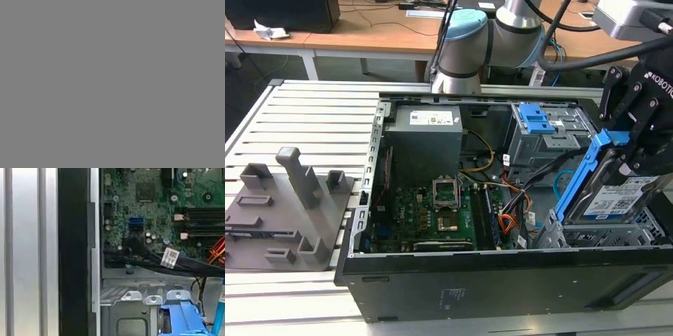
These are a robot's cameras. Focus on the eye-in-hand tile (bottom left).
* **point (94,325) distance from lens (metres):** 0.24
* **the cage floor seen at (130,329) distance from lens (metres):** 0.40
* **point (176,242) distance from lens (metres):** 0.38
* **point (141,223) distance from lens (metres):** 0.38
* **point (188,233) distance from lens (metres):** 0.36
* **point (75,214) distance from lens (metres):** 0.24
